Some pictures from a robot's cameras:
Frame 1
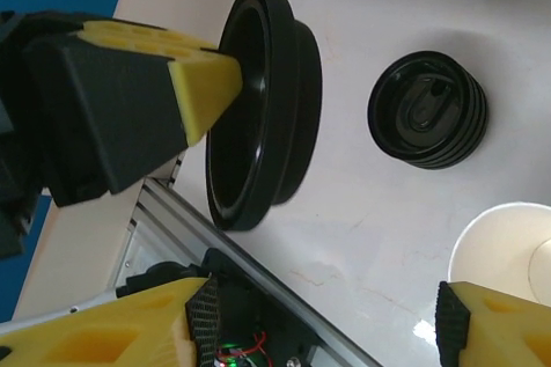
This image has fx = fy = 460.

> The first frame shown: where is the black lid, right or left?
right
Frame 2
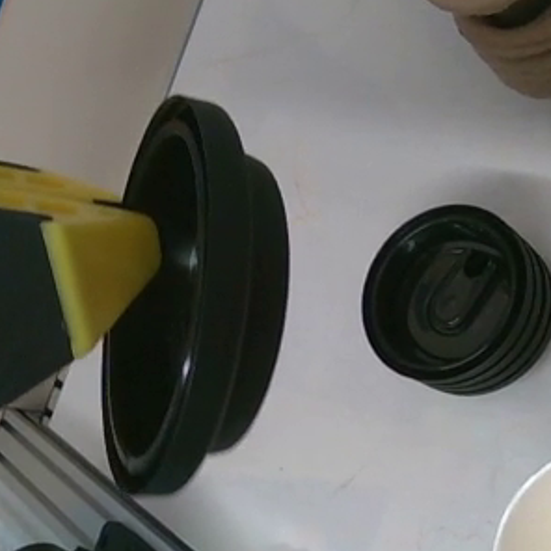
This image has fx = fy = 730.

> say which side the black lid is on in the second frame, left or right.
right
